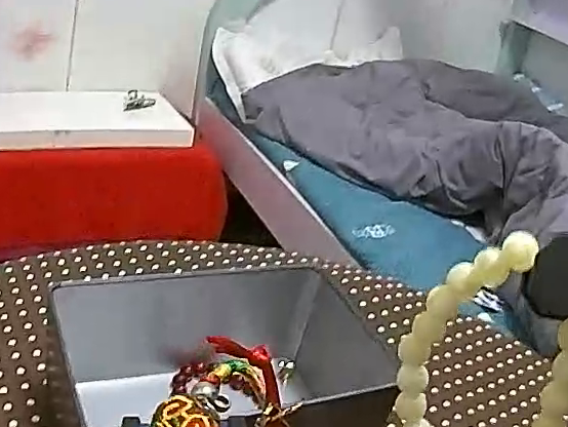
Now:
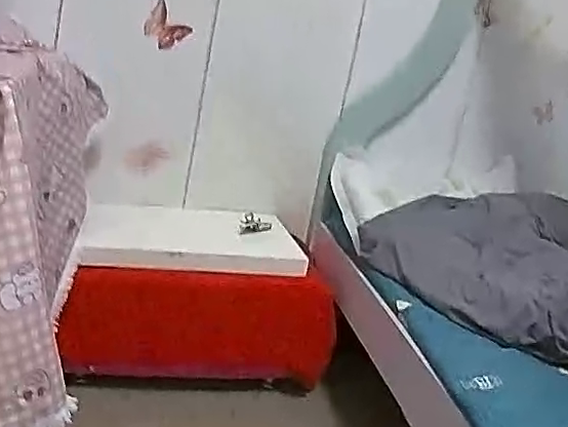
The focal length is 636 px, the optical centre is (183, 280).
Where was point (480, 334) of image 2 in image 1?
[370, 188]
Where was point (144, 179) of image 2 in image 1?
[26, 64]
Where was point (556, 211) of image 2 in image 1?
[443, 76]
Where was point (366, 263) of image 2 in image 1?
[252, 129]
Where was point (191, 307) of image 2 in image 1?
[80, 184]
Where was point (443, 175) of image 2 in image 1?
[327, 46]
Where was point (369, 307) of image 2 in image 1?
[257, 171]
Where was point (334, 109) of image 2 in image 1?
out of view
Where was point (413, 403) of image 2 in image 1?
hidden
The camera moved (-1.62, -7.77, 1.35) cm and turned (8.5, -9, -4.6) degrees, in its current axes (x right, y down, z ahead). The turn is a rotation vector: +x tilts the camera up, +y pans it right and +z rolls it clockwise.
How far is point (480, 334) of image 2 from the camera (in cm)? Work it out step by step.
Match in image 1: (370, 188)
Lens distortion: too large to triangulate
Depth by eye ≈ 121.1 cm
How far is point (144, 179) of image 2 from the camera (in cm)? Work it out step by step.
Match in image 1: (26, 64)
Lens distortion: too large to triangulate
Depth by eye ≈ 171.0 cm
